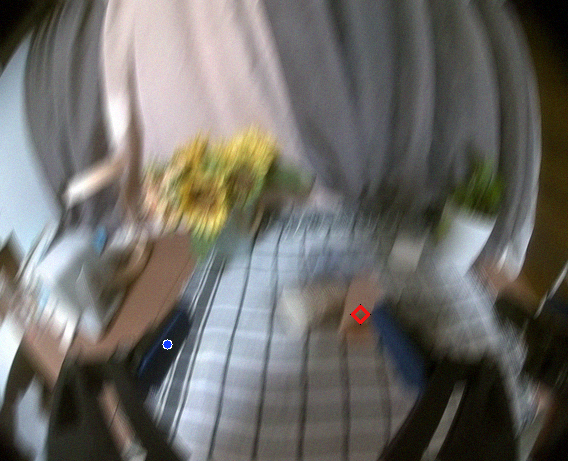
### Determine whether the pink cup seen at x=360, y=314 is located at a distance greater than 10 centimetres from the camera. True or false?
true

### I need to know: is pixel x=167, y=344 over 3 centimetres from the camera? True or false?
true

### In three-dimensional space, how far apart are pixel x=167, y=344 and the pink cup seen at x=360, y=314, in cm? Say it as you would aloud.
twenty-six centimetres

